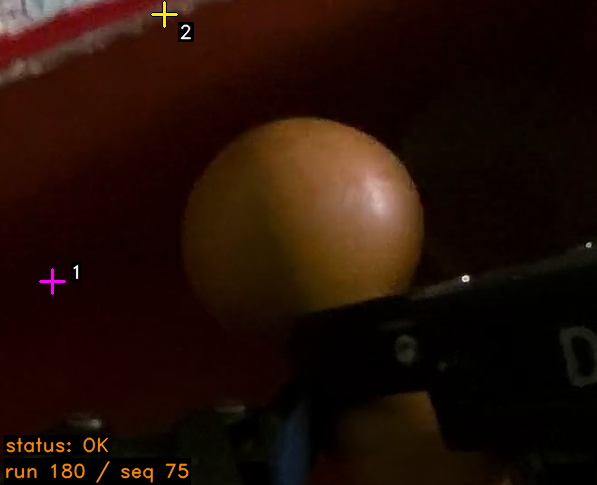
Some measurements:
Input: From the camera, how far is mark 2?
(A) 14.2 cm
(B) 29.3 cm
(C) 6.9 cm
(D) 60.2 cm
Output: A
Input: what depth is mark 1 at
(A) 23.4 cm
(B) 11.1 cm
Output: A
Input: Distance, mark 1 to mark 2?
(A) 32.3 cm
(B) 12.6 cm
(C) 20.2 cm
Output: B
